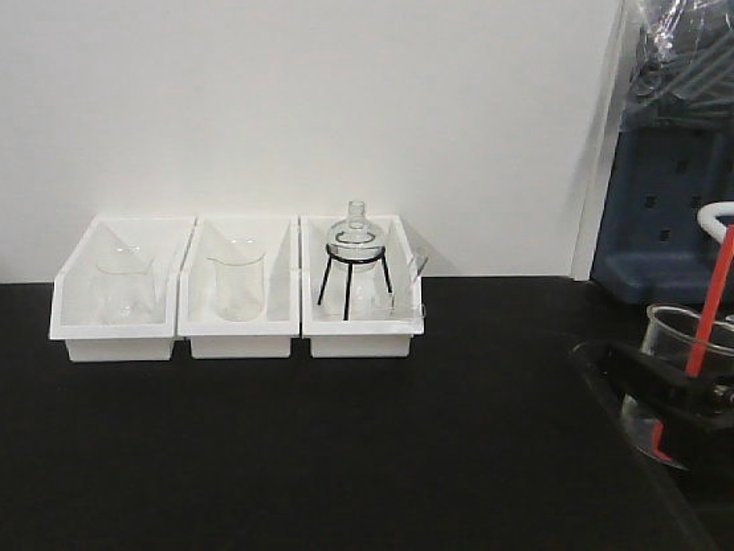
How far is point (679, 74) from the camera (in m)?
0.854
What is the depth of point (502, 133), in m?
0.965
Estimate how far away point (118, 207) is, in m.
1.001
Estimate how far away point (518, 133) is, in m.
0.969
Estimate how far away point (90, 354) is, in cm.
85.8
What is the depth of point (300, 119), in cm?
95.2
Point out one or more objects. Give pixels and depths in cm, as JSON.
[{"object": "clear plastic bag", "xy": [682, 74], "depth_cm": 85.1}, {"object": "round glass flask", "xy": [354, 249], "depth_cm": 89.4}]
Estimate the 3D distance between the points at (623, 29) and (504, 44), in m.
0.161
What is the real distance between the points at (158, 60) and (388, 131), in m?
0.345
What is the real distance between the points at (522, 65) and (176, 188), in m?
0.538
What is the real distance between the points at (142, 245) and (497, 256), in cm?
56.1
